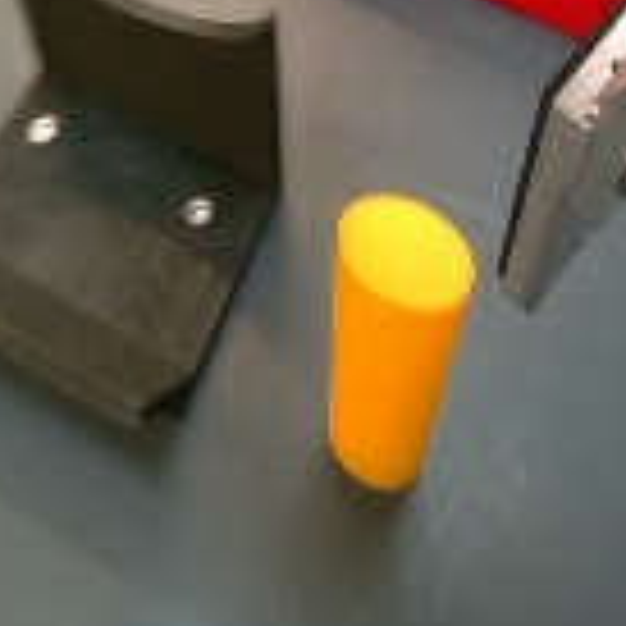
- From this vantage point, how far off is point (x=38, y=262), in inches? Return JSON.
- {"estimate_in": 11.1}
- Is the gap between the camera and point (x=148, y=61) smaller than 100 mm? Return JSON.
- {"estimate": false}
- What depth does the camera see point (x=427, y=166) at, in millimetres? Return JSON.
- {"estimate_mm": 308}
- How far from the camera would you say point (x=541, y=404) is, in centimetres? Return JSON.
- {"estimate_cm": 26.9}
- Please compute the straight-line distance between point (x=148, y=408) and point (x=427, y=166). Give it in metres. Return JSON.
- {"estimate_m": 0.145}
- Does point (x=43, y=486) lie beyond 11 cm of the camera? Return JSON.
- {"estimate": true}
